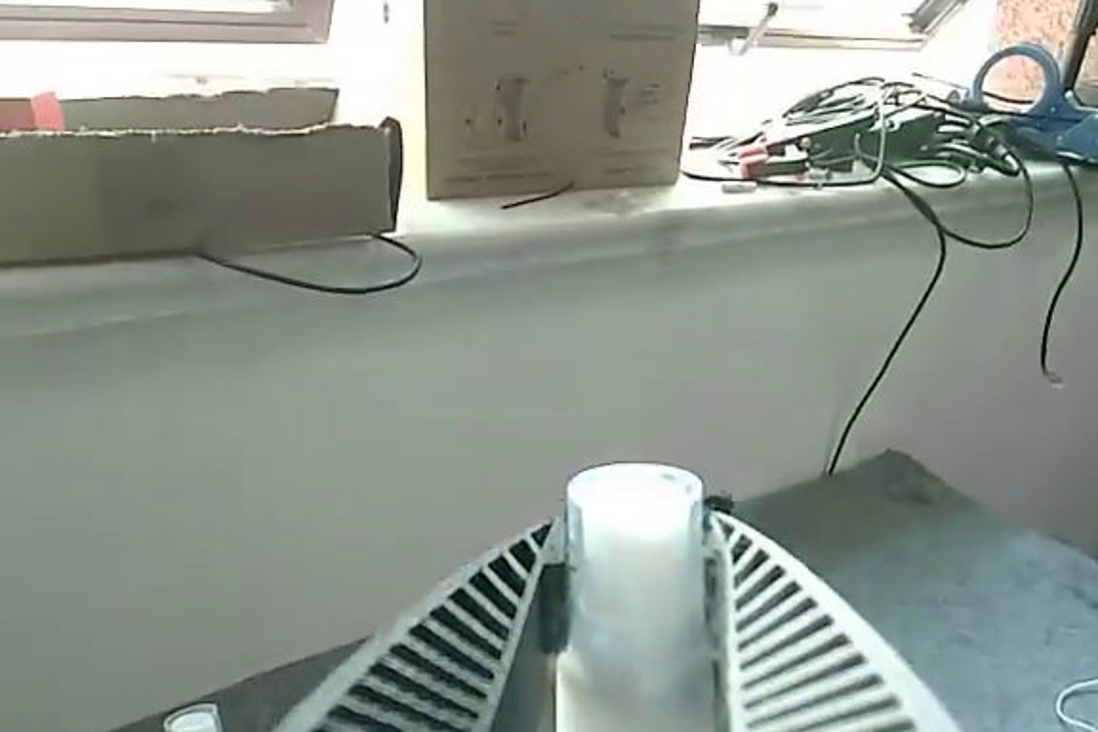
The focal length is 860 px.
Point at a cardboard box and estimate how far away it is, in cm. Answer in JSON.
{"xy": [548, 61], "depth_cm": 50.5}
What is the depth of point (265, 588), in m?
0.497
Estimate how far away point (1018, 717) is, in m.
0.512
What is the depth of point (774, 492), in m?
0.736
